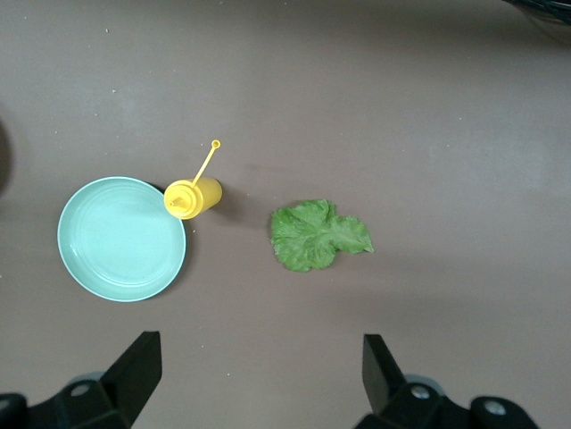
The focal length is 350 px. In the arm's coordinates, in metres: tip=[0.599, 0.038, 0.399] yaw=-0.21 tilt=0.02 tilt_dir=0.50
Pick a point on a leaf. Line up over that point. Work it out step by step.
Leaf: at (308, 231)
Where the gripper would land: (274, 228)
Error right in the picture ≈ 0.054 m
Error up in the picture ≈ -0.007 m
Picture right, in the arm's axes = (cos(yaw), sin(yaw)) = (cos(-0.21), sin(-0.21)) = (0.978, -0.208)
Picture up, in the arm's axes = (-sin(yaw), cos(yaw)) = (0.208, 0.978)
Move = error right × picture right + error up × picture up = 0.054 × (0.978, -0.208) + (-0.007) × (0.208, 0.978) = (0.051, -0.018) m
New position = tip + move = (0.599, 0.038) + (0.051, -0.018) = (0.650, 0.020) m
Length of the move = √(0.051² + (-0.018)²) = 0.054 m
Lined up to begin with (within 0.02 m)? 0.054 ≥ 0.02, so no
